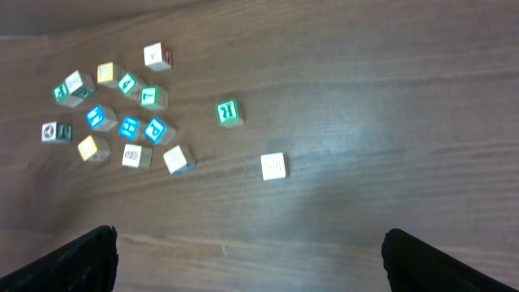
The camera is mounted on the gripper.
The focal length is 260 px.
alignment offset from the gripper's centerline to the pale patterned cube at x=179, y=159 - 11.2 centimetres to the left and 10.2 centimetres down
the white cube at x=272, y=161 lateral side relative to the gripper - right
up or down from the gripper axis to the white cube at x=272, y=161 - down
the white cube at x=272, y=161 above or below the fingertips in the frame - above
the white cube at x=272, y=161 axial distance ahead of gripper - 22.8 centimetres
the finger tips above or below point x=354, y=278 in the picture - above
